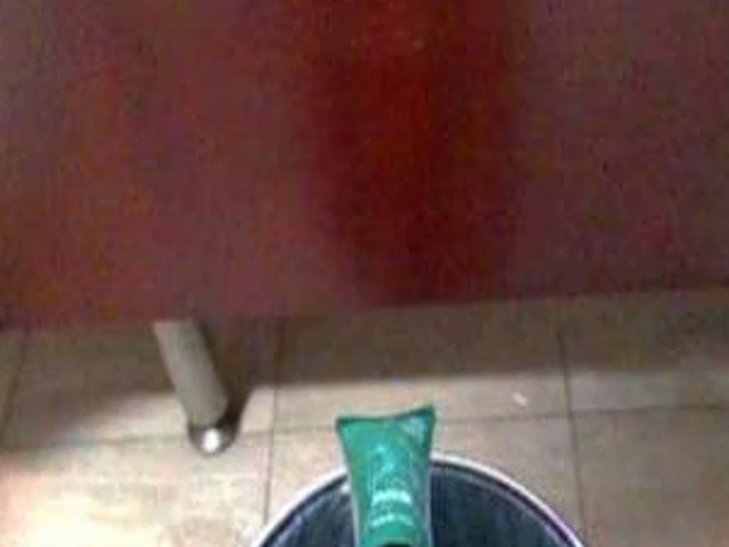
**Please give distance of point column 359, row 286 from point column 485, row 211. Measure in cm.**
About 11.2 centimetres

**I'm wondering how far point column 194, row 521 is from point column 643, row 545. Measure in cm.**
About 43.1 centimetres

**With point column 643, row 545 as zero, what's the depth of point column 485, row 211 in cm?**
About -14.8 centimetres

